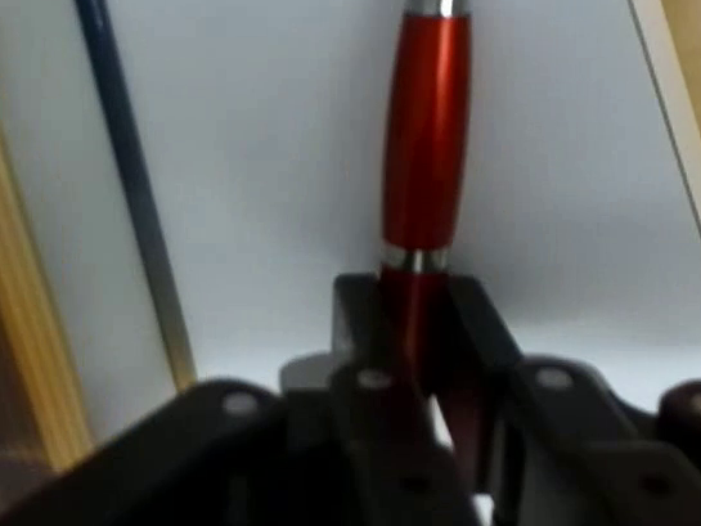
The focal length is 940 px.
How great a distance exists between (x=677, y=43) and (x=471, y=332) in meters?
0.183

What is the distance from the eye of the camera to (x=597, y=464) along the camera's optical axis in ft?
0.346

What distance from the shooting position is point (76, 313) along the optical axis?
6.28 inches

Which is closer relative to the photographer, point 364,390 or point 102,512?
point 102,512

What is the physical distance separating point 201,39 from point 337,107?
27 mm

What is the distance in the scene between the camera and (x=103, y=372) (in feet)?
0.555

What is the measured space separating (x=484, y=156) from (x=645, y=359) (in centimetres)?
4.5

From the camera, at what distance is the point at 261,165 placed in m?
0.173

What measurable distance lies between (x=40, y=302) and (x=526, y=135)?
0.084m

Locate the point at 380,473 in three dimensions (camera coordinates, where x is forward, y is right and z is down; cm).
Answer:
(10.1, 0.3, 2.2)

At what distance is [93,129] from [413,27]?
0.061 m

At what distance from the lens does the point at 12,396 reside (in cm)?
16.4

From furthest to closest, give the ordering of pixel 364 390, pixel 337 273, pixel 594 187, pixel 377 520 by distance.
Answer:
pixel 337 273 > pixel 594 187 > pixel 364 390 > pixel 377 520

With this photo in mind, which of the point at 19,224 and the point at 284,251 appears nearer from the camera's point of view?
the point at 19,224

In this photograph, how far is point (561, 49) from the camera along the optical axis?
14.8 centimetres

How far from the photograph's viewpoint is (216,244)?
0.185m

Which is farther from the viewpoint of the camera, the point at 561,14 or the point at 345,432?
the point at 561,14

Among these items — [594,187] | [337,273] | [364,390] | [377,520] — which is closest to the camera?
[377,520]

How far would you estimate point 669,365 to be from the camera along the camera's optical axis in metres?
0.169

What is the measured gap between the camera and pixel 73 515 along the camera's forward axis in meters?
0.097

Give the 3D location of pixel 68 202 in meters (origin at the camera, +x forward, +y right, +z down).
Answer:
(0.158, -0.049, -0.010)

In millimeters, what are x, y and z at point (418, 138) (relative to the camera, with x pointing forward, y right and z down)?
(150, 10, -20)

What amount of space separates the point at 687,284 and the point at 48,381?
0.108m
